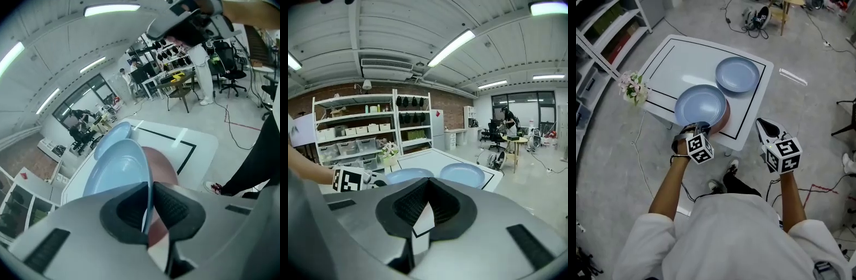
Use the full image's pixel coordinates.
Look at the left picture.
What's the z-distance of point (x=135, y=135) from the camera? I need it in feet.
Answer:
1.2 ft
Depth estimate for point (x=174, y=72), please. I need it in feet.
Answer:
6.7 ft
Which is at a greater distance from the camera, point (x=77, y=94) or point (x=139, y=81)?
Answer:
point (x=77, y=94)
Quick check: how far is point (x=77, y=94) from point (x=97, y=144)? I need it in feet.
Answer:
10.7 ft
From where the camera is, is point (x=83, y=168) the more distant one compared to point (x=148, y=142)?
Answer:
yes
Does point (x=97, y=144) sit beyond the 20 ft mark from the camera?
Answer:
no
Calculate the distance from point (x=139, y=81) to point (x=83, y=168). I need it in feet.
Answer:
10.3 ft
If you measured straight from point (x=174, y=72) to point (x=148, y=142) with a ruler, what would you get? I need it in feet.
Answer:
9.6 ft
